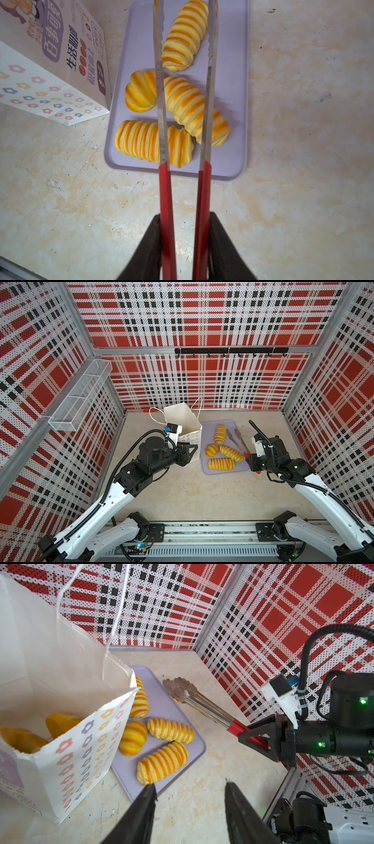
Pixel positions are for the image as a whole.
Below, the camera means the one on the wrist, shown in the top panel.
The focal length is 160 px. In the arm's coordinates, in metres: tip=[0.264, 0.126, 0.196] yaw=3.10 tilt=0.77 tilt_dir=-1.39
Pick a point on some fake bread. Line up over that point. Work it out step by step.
Fake bread: pixel (142, 143)
Going straight down, the gripper lands at: (182, 226)
Error right in the picture ≈ -0.099 m
Error up in the picture ≈ 0.086 m
Picture right, in the arm's axes = (cos(yaw), sin(yaw)) = (cos(3.10), sin(3.10)) = (-0.999, 0.042)
Picture up, in the arm's axes = (-sin(yaw), cos(yaw)) = (-0.042, -0.999)
Move = error right × picture right + error up × picture up = -0.099 × (-0.999, 0.042) + 0.086 × (-0.042, -0.999) = (0.095, -0.090) m
New position = tip + move = (0.264, 0.126) + (0.095, -0.090) = (0.359, 0.036) m
Distance to move = √(0.095² + (-0.090)²) = 0.131 m
Lined up before moving (within 0.02 m)? 0.131 ≥ 0.02, so no
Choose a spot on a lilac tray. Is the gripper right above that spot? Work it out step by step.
Lilac tray: pixel (232, 36)
Going straight down, the gripper lands at: (182, 226)
Error right in the picture ≈ 0.066 m
Error up in the picture ≈ 0.289 m
Picture right, in the arm's axes = (cos(yaw), sin(yaw)) = (cos(3.10), sin(3.10)) = (-0.999, 0.042)
Picture up, in the arm's axes = (-sin(yaw), cos(yaw)) = (-0.042, -0.999)
Move = error right × picture right + error up × picture up = 0.066 × (-0.999, 0.042) + 0.289 × (-0.042, -0.999) = (-0.078, -0.286) m
New position = tip + move = (0.264, 0.126) + (-0.078, -0.286) = (0.186, -0.160) m
Distance to move = √((-0.078)² + (-0.286)²) = 0.296 m
Lined up (within 0.02 m)? 0.296 ≥ 0.02, so no
